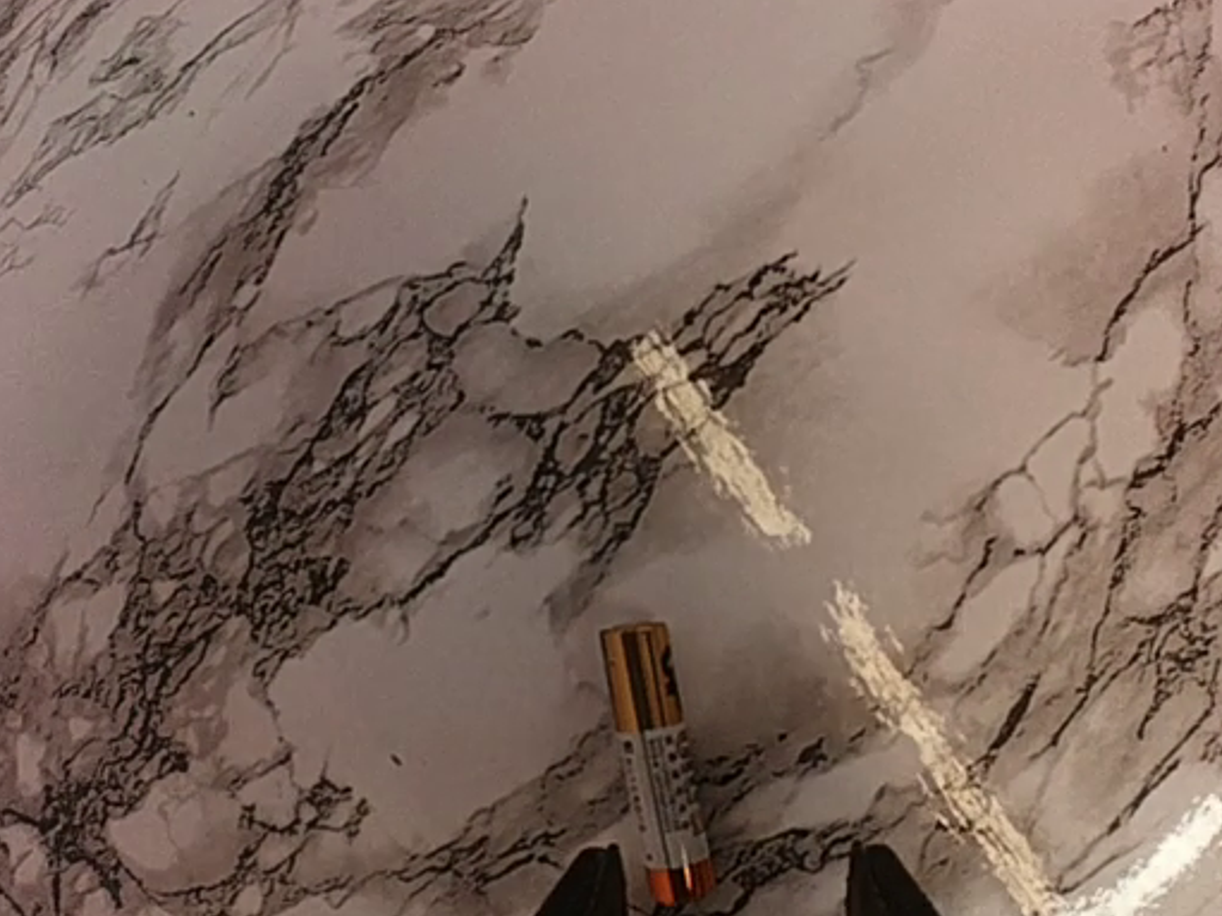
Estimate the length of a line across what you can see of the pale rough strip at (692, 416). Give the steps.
True span ≈ 4.1 cm
Edge pixels: (637, 340), (787, 545)
Span in pixels = √((787 − 637)² + (545 − 340)²) = 254 px
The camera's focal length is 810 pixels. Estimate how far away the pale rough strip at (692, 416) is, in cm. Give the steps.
Distance = focal length × true span / span in pixels = 810 × 4.1 / 254 = 13.1 cm
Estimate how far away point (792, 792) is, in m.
0.119
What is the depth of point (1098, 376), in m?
0.126
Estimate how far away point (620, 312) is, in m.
0.133
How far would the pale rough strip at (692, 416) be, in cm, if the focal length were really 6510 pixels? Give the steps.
Distance = focal length × true span / span in pixels = 6510 × 4.1 / 254 = 105.1 cm
